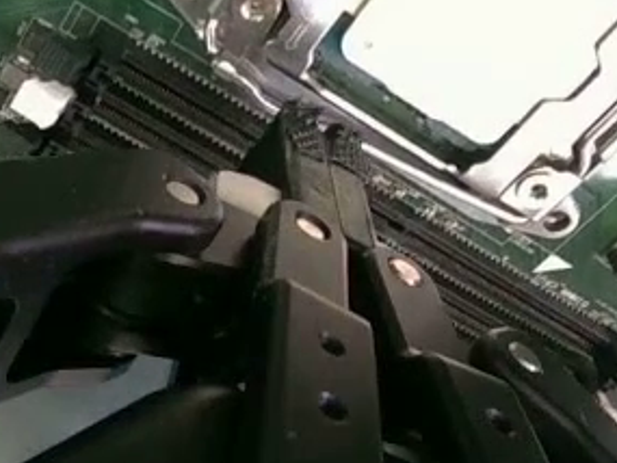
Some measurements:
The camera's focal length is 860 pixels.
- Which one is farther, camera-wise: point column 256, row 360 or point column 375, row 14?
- Point column 375, row 14
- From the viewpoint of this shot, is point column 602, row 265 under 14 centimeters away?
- No
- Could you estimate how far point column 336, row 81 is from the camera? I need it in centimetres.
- 16.6 centimeters
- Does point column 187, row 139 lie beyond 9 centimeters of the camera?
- Yes
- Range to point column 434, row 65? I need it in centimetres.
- 16.0 centimeters
